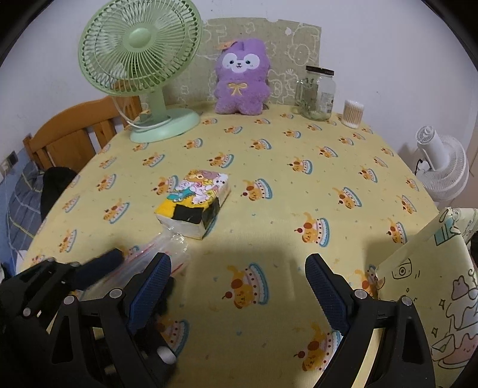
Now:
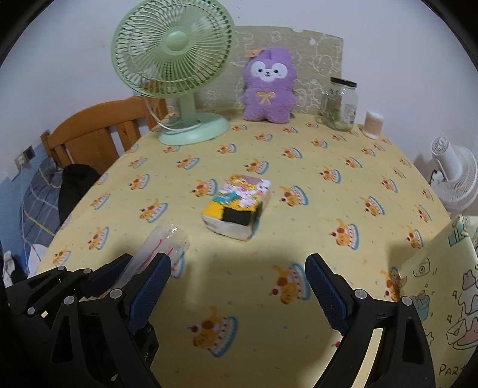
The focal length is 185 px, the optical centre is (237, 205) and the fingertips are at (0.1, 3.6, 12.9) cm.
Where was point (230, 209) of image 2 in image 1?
[182, 206]
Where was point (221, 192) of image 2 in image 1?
[176, 189]
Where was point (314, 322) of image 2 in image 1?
[271, 329]
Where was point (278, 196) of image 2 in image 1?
[240, 191]
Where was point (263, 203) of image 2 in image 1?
[219, 198]
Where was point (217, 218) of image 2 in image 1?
[168, 216]
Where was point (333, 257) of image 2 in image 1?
[298, 256]
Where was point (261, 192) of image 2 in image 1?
[217, 186]
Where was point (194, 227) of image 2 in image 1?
[150, 226]
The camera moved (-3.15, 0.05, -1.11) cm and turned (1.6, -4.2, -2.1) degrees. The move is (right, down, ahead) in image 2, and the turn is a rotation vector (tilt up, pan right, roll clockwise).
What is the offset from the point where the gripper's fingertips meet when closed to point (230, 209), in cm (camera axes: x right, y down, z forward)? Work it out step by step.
In image 1: (182, 206)
Lens distortion: small
Without the rotation = (182, 206) rotated by (-1.6, 4.2, 2.1) degrees = (196, 209)
Shift in x = 196 - 230 = -34 px
Pixels from centre = 196 - 237 = -41 px
Depth = (focal length * move right - pixels from centre * move ahead) / shift = (185 * (-3.15) - (-41) * (-1.11)) / (-34) = (-582.75 - 45.51) / (-34) = -628.26 / (-34) = 18.5 cm
Right of the camera = (x - centre x) * depth / focal length = (230 - 237) * 18.5 / 185 = -0.7 cm
Down from the camera = (y - centre y) * depth / focal length = (209 - 205) * 18.5 / 185 = 0.4 cm
From the fingertips = (right, down, depth) - fingertips = (-0.7, 0.4, 18.5) - (0.1, 3.6, 12.9) = (-0.8, -3.2, 5.6) cm
Between the fingers? no
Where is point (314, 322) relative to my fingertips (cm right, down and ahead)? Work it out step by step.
In image 1: (271, 329)
Lens distortion: too large to triangulate
Depth by eye: about 11.7 cm
Right of the camera: about 6.1 cm
Down from the camera: about 9.4 cm
From the fingertips = (right, down, depth) - fingertips = (6.1, 9.4, 11.7) - (0.1, 3.6, 12.9) = (6.0, 5.8, -1.2) cm
Between the fingers? no
